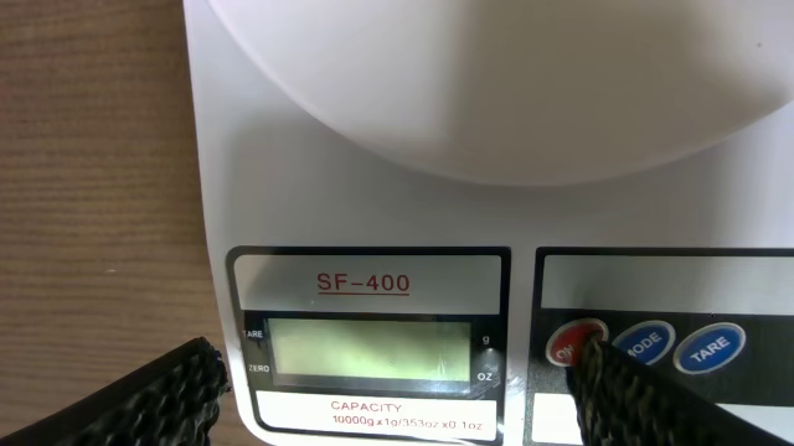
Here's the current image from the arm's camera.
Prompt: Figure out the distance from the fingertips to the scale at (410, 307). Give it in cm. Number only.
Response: 1.4

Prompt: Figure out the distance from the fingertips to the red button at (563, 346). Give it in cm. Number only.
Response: 4.0

